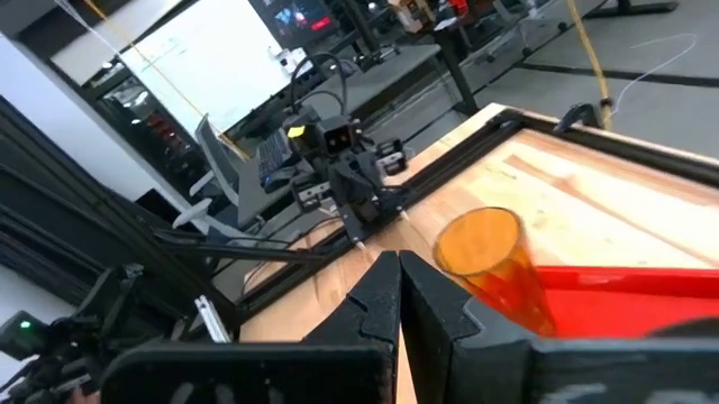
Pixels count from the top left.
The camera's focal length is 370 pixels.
depth difference (the spot at (536,36) farther than the spot at (393,73)): 237 cm
distance the spot at (393,73) to the spot at (44,279): 279 cm
camera-to-spot at (269,49) distance: 315 cm
distance camera to the spot at (44,279): 245 cm
dist the spot at (536,36) to the spot at (269,49): 253 cm
the spot at (420,112) to the spot at (209,352) straight line: 357 cm
camera-nearest of the spot at (171,92) and the spot at (209,352): The spot at (209,352)
range to the spot at (420,112): 345 cm
